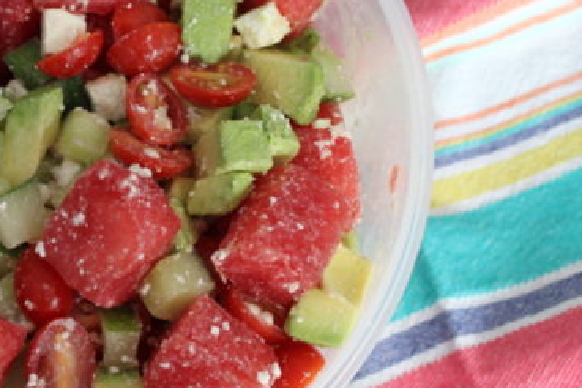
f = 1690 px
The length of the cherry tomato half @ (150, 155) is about 2.4 cm.
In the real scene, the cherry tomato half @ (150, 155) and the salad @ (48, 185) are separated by 3.4 cm, point to point.
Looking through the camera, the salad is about 49.2 cm away.
